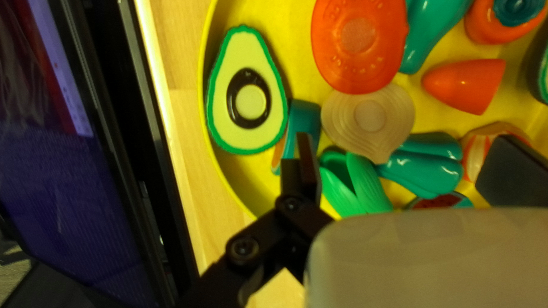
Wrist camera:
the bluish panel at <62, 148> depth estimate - 7.7 in
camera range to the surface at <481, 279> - 2.4 in
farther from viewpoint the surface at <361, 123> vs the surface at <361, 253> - The surface at <361, 123>
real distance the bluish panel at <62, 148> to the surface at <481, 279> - 8.8 in
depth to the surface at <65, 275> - 12.1 in
